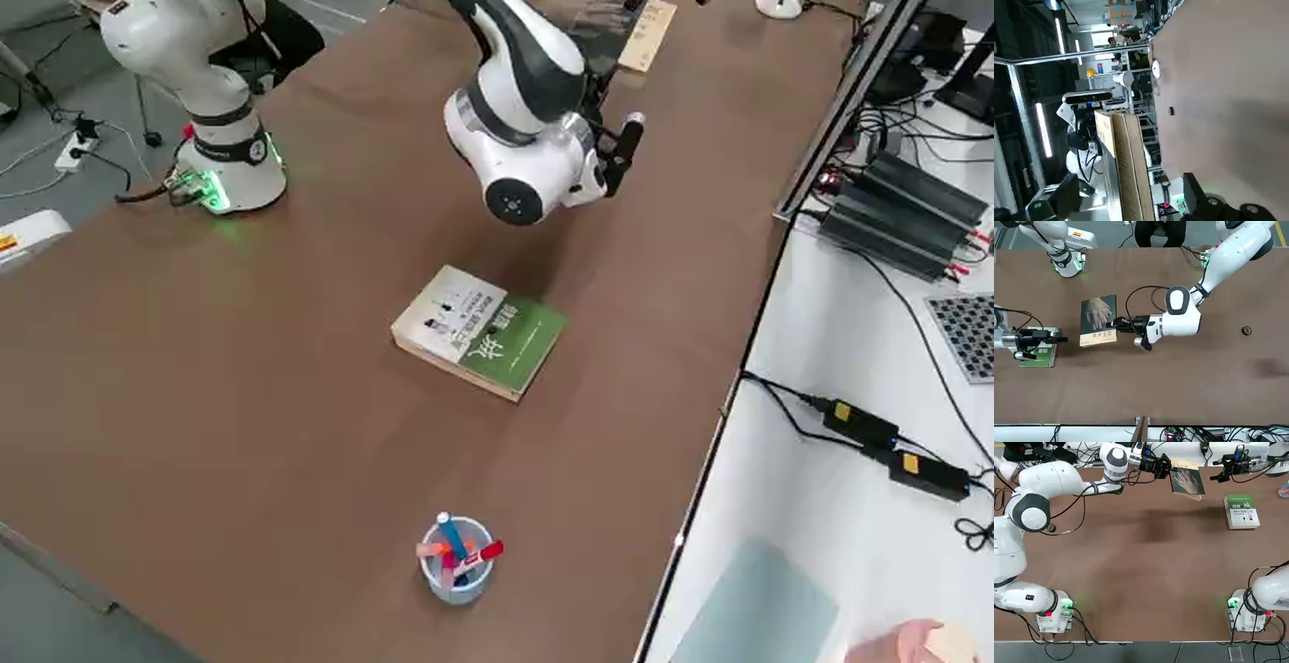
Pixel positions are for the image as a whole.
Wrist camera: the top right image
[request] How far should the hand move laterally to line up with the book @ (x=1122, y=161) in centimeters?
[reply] Left by 1.9 cm.
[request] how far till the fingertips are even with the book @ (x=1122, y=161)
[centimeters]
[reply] About 8.2 cm.
